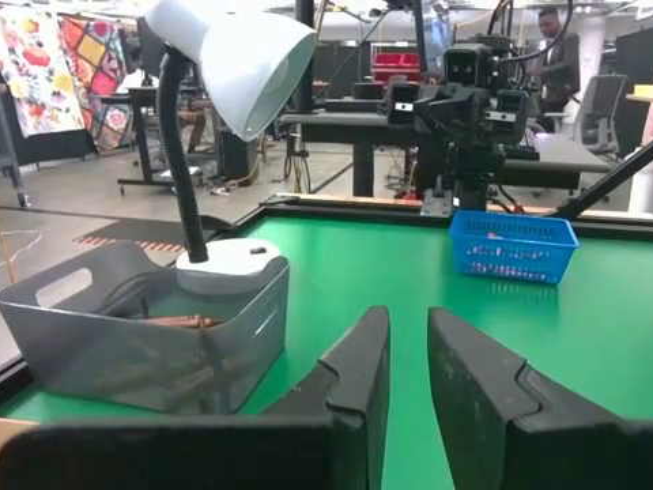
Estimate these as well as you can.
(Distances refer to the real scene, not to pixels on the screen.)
distance from point (459,55) to point (249,372) is roughly 45.3 cm
The depth of point (348,240) is 68.2 cm.
Between point (249,372) and point (621,313), the object deeper in the scene is point (621,313).
